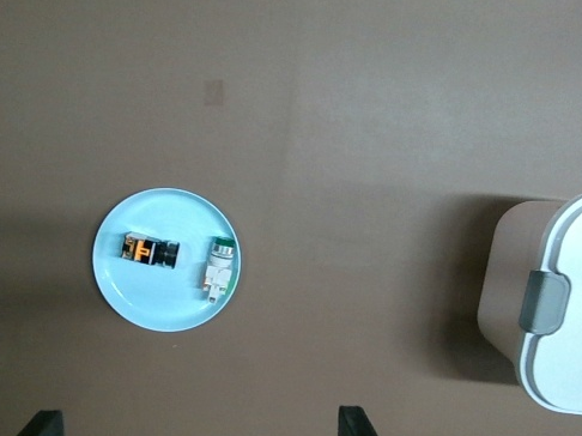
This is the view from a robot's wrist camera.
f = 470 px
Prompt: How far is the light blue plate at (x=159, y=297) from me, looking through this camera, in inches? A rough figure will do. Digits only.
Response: 24

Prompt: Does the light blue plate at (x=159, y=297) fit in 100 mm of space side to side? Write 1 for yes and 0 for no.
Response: 0

